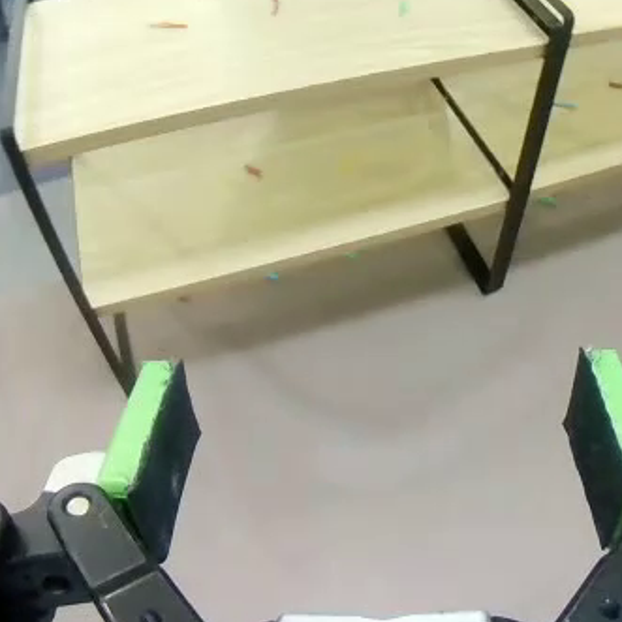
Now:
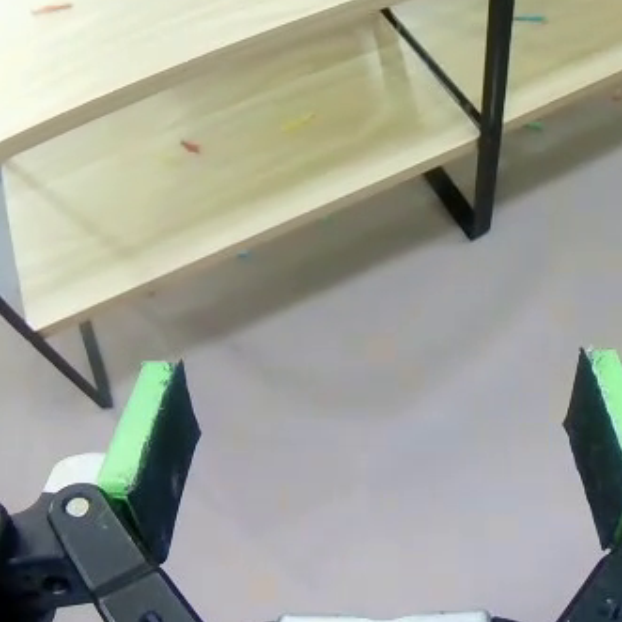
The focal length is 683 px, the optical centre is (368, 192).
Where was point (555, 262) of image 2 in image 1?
[556, 324]
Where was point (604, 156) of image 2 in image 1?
[610, 238]
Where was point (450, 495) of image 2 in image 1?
[440, 515]
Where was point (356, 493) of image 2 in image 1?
[355, 503]
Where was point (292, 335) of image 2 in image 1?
[313, 356]
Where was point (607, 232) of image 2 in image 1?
[606, 303]
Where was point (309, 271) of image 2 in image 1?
[335, 302]
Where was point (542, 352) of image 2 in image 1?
[536, 400]
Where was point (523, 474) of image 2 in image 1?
[508, 505]
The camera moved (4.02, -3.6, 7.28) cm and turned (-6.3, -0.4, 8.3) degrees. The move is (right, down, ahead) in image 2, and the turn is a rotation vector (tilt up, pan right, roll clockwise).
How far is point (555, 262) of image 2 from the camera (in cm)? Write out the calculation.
Same point in image 1: (556, 324)
Lens distortion: too large to triangulate
Estimated depth: about 66.8 cm
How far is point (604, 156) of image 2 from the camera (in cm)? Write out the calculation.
Same point in image 1: (610, 238)
Lens distortion: too large to triangulate
Estimated depth: about 74.0 cm
